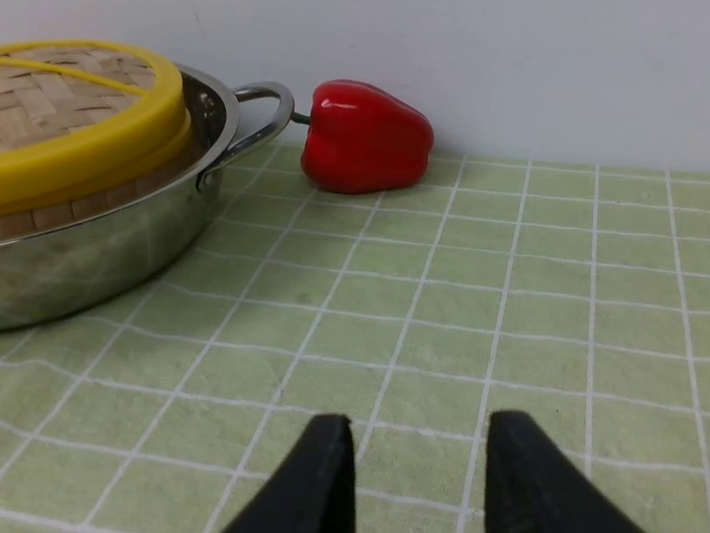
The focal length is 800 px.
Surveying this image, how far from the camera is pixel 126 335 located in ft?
1.344

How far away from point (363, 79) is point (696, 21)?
22.2 cm

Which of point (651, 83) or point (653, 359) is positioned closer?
point (653, 359)

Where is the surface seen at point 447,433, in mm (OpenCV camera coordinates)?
(40, 71, 338)

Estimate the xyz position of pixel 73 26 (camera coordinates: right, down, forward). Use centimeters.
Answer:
(-20.7, -17.7, 60.2)

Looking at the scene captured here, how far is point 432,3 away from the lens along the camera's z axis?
52.3cm

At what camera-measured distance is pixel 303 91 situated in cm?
58.6

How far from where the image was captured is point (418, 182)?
1.776ft

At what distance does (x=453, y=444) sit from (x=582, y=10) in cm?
30.8

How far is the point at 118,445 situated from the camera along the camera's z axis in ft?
1.130

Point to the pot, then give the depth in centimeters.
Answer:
(35, 277), 38.5 centimeters

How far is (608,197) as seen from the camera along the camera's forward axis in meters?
0.514

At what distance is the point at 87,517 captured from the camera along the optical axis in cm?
31.2

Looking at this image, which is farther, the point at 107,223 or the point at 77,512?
the point at 107,223

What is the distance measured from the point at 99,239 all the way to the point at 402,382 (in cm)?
16.0

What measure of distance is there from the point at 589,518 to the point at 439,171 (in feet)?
1.591

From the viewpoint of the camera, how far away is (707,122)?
52.1cm

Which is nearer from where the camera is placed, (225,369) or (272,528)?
(272,528)
